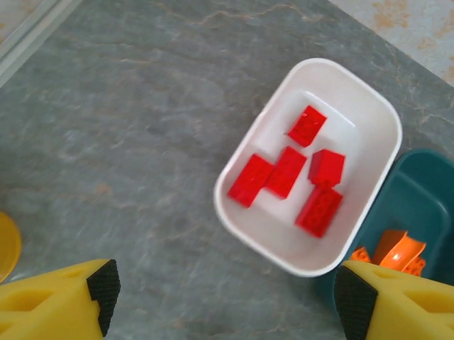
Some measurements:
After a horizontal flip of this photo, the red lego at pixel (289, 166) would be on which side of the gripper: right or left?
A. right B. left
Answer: B.
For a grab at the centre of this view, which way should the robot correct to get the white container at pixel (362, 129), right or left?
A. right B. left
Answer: A.
